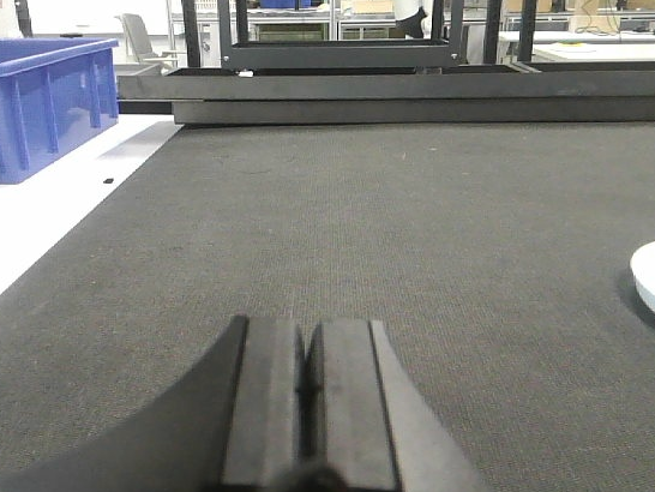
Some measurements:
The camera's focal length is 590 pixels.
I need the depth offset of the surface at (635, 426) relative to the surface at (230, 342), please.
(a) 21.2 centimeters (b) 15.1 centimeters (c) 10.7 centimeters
a
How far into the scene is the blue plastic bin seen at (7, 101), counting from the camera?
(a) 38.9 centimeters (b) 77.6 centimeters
b
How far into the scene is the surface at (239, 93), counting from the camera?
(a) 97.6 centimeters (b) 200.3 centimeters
a
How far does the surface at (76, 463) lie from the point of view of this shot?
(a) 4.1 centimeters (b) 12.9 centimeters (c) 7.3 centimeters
c
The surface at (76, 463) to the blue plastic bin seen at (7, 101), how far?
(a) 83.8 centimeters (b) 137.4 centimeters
a
